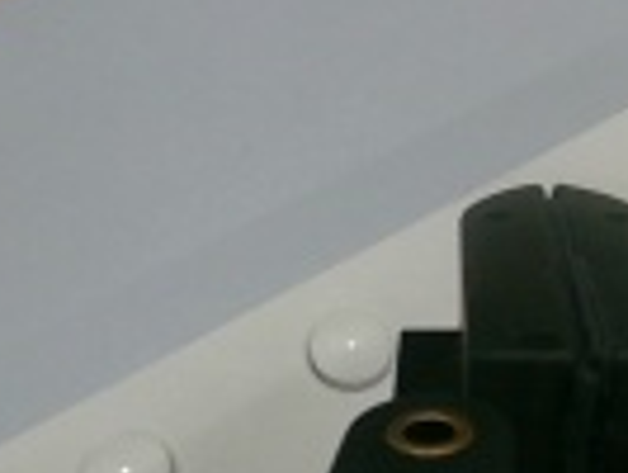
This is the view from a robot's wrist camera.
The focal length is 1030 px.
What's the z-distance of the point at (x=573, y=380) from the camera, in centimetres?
8.2

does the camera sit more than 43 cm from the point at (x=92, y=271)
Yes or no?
no

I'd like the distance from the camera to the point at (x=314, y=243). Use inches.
9.0

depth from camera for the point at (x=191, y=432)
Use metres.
0.172

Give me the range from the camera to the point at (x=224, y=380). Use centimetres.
17.7

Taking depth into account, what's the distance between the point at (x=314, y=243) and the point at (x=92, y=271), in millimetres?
48

